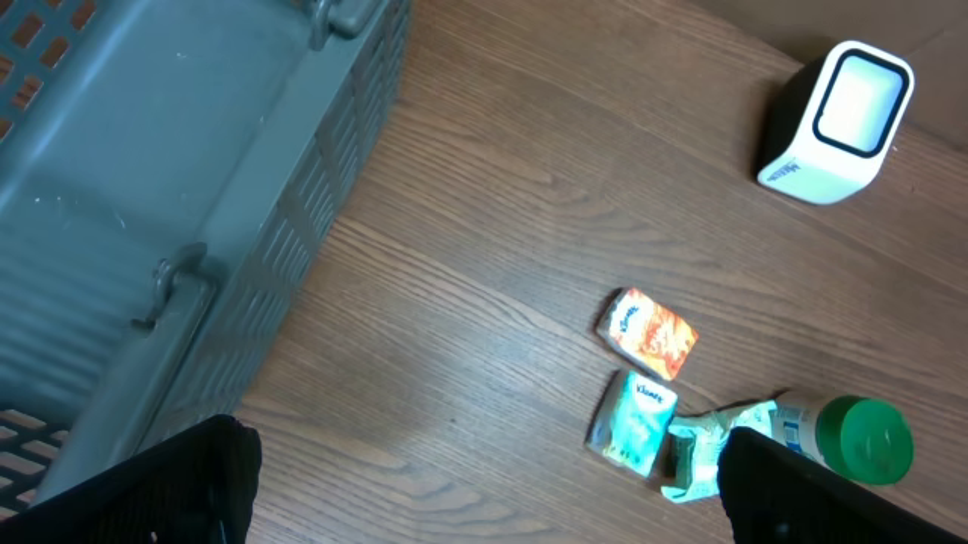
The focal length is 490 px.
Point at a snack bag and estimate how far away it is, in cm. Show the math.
Pixel: (646, 333)
Opposite edges: (610, 308), (684, 358)
Size in pixels = sqrt((684 - 610)**2 + (358 - 308)**2) = 89 px
True size ~ 7.6 cm
Depth = focal length * true size / size in pixels = 490 * 7.6 / 89 = 41.8 cm
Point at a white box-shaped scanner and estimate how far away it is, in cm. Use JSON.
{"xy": [844, 97], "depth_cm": 43.5}
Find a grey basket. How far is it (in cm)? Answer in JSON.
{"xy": [192, 108], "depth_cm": 39.4}
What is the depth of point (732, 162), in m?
0.496
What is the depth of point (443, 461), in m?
0.407
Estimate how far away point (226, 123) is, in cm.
39.6
